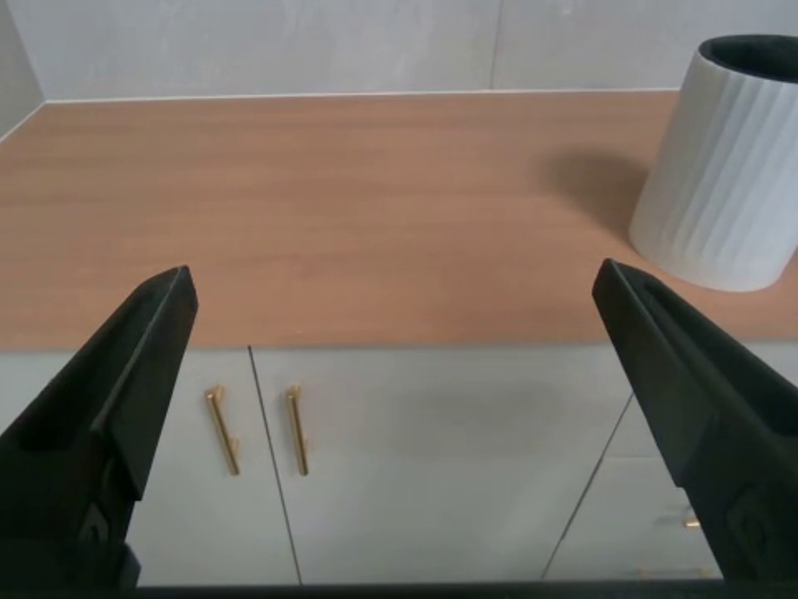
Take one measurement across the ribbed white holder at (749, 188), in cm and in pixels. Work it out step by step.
Physical size ≈ 19.7 cm
Opposite edges: (712, 286), (794, 70)
Apparent size = √((794 - 712)² + (286 - 70)²) = 231 px
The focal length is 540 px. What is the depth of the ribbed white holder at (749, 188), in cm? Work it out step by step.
Depth = focal length · physical size / apparent size = 540 · 19.7 / 231 = 46.1 cm
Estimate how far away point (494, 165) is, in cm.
73.9
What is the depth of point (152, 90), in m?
0.959
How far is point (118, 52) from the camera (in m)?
0.916
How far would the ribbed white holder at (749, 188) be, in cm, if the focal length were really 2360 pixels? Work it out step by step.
Depth = focal length · physical size / apparent size = 2360 · 19.7 / 231 = 201.3 cm
